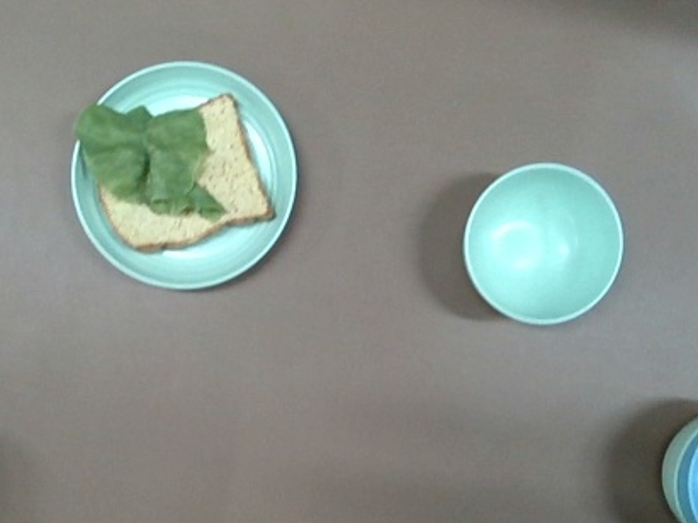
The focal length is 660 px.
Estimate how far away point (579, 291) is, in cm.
57.3
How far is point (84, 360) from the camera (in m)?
0.615
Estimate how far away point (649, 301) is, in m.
0.609
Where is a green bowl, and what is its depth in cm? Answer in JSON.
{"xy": [542, 230], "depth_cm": 59.8}
